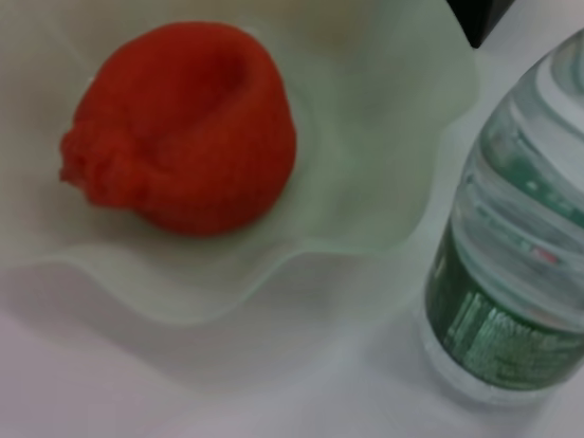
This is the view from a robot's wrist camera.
The fruit has a width of eight centimetres.
Relative to the camera, the plate sits at a depth of thirty centimetres.
Between the bottle and the fruit, the nearer to the camera turns out to be the bottle.
